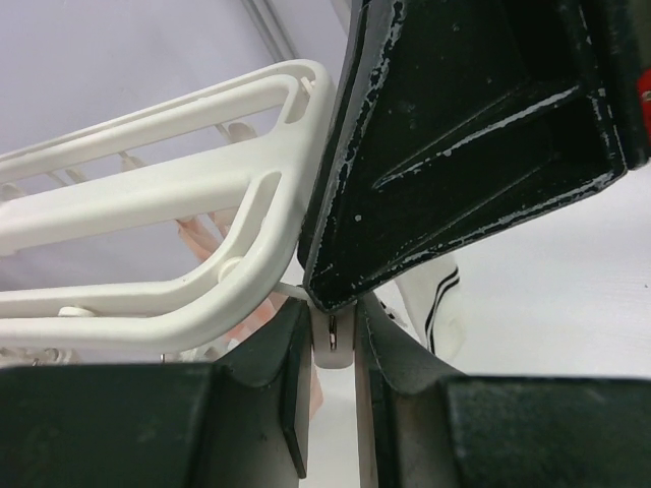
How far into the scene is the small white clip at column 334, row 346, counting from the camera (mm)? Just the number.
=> 128
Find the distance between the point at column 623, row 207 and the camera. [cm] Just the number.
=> 48.7
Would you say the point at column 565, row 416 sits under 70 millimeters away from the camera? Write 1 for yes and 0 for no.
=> 1
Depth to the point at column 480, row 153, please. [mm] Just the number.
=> 90
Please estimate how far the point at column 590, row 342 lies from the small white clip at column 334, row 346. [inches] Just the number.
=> 15.7
